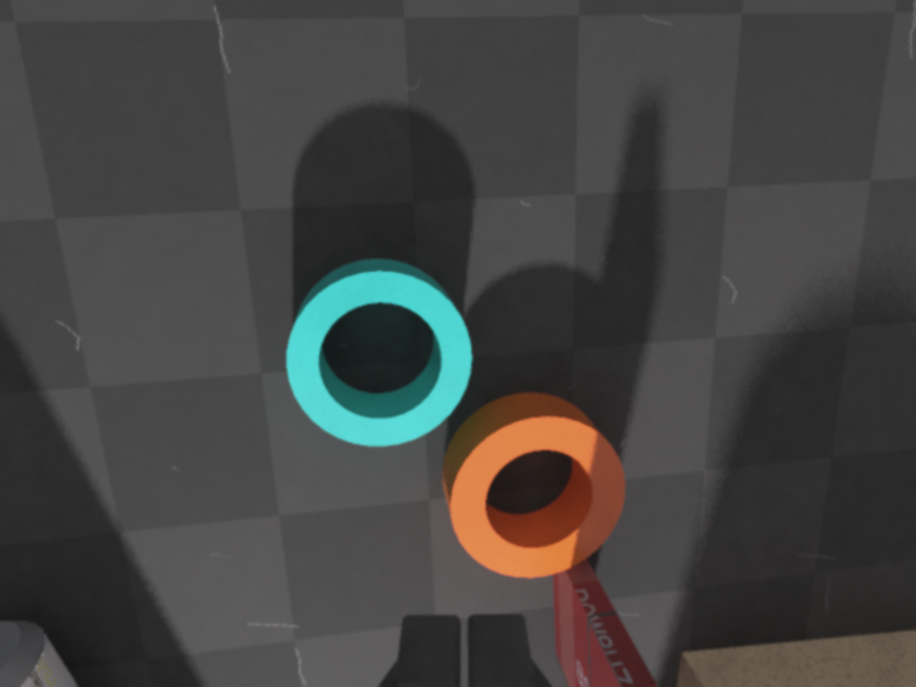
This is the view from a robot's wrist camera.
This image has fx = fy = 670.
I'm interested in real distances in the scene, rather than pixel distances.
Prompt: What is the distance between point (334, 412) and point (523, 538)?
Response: 7.1 centimeters.

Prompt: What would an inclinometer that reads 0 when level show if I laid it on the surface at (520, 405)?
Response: 90°.

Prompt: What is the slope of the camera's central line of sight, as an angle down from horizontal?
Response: 71°.

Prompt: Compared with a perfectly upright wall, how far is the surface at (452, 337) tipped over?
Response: 90°.

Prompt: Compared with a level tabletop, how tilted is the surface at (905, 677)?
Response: 90°.

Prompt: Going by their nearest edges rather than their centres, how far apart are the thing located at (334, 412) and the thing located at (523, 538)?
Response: 1.3 centimeters.

